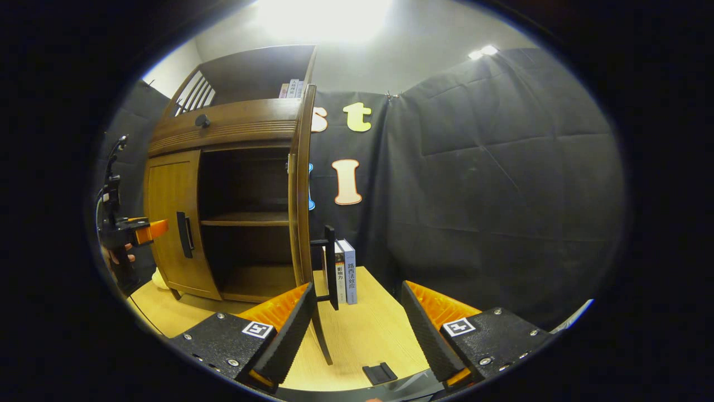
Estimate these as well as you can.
I'm trying to tell which is farther from the camera, the light wooden table seen at 362,329 or point 301,197. the light wooden table seen at 362,329
how far away is point 481,224 from the camera in this shot
Report lengths in meters. 0.54 m
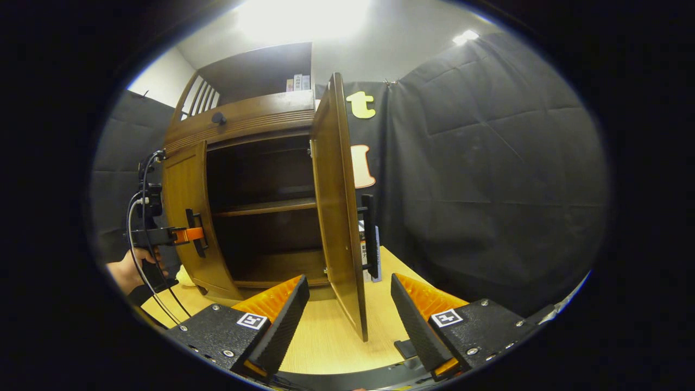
I'm trying to tell which is farther from the camera, point 479,108 or point 208,153. point 479,108
how far away is point 439,224 from the camera in this shot
Report lengths in meters. 0.76 m
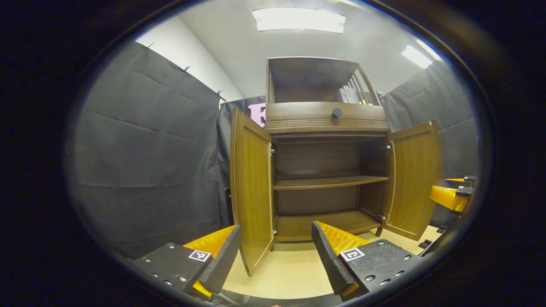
I'm trying to tell which is farther from the camera, the brown wooden shoe cabinet seen at 326,123 or the bottom shelf seen at 326,219. the bottom shelf
how far away is point 195,238 from the camera in this shot
Report lengths in meters. 0.75 m
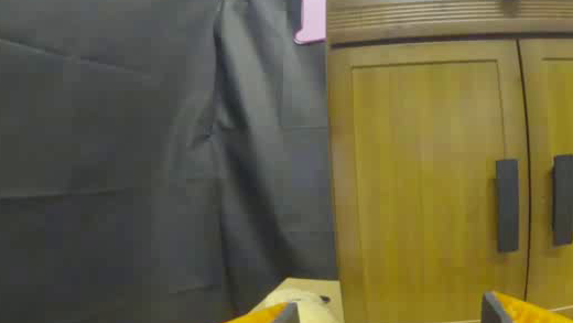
how far away is point 363,137 from the camera in this shot
Report lengths in meters. 0.44 m
